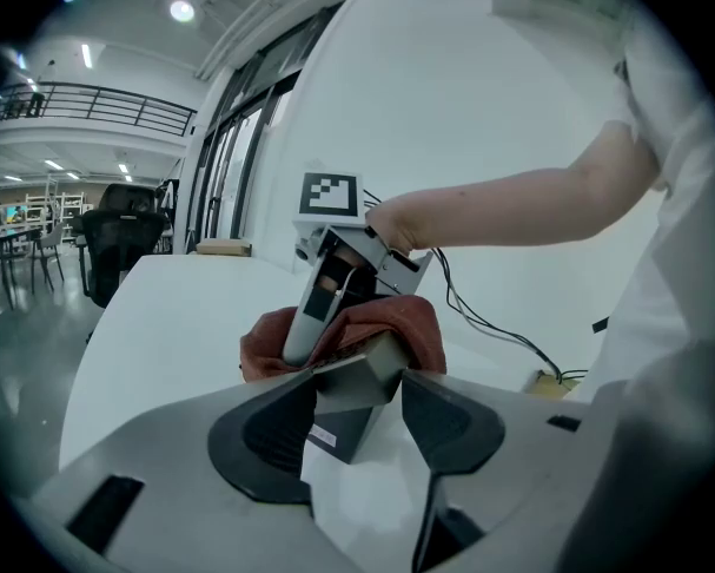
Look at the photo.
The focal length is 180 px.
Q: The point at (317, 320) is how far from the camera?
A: 0.145 metres.
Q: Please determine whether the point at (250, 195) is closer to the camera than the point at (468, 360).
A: Nope.
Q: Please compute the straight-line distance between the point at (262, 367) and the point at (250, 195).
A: 2.021 metres.
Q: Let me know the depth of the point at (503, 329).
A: 0.408 metres.
